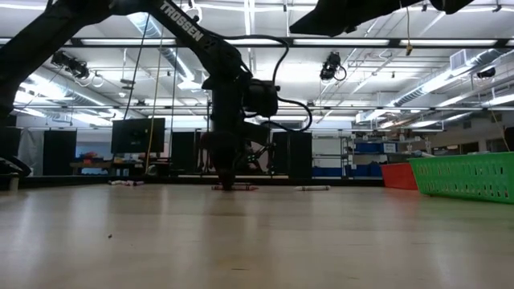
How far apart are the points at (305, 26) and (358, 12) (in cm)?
7.7
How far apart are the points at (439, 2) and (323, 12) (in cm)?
18.0
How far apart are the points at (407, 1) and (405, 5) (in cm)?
0.8
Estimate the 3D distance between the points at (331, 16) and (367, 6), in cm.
7.5
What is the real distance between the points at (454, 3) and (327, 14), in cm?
18.8
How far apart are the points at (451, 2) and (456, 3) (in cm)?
4.8
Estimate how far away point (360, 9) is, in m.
0.360
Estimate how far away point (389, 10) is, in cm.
34.8
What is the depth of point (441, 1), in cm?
36.1
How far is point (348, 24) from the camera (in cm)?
32.0
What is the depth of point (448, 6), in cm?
32.7
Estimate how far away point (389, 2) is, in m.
0.344
